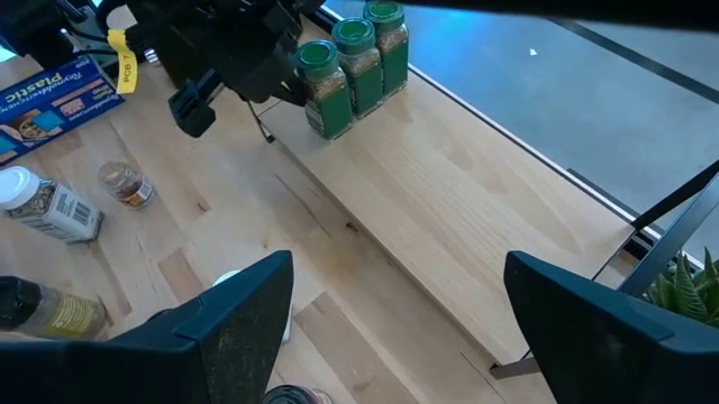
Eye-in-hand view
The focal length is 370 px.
Operator: What is the true 3D distance from pixel (648, 194) to pixel (689, 93)?
Robot: Around 561 millimetres.
Operator: How big is the depth gap between pixel (689, 93) and the plant located at (683, 285)?
Robot: About 1173 millimetres.
Operator: what is distance between pixel (207, 333) and the plant located at (683, 285)
Robot: The distance is about 369 millimetres.
Operator: Where along the depth axis is pixel (207, 333), counting from the camera?
Robot: Roughly 61 millimetres from the viewpoint.
